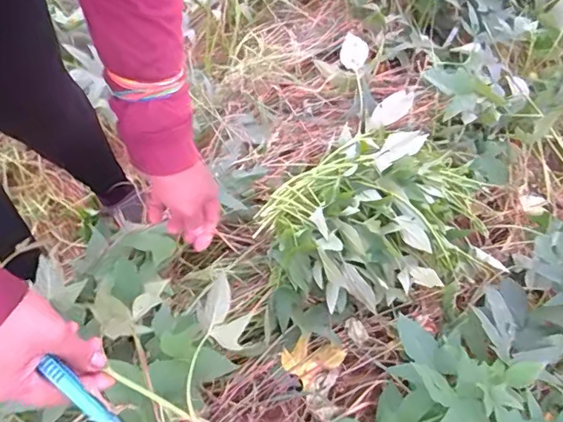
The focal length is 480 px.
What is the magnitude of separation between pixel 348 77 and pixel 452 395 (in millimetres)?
599

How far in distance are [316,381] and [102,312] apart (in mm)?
363

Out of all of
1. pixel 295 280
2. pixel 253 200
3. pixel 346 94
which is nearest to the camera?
pixel 295 280

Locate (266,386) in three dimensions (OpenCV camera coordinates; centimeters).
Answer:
(-2.3, 26.9, 72.8)

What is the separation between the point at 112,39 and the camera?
15.18 inches

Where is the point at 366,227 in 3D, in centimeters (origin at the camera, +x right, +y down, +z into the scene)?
(13.5, 2.7, 75.1)

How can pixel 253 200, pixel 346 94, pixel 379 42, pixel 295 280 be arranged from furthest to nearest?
pixel 379 42, pixel 346 94, pixel 253 200, pixel 295 280

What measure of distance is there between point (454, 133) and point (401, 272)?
12.72 inches

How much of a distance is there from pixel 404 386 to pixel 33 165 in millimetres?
884

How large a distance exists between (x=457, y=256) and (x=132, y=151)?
57.7 cm

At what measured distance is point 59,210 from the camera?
105.1 cm

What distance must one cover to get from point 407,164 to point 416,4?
1.928ft

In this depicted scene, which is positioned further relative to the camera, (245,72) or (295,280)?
(245,72)

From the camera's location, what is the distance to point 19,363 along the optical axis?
0.37m

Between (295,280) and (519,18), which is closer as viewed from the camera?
(295,280)

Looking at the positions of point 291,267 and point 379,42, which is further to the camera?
point 379,42

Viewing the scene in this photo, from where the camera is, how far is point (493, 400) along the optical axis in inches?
22.66

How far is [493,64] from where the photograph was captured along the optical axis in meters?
1.10

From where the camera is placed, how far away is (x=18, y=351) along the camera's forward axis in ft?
1.22

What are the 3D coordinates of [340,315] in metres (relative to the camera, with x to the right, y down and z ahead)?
(0.097, 0.170, 0.774)

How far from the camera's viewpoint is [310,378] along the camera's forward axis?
2.389ft

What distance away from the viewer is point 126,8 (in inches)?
14.51

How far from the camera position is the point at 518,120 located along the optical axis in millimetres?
1047
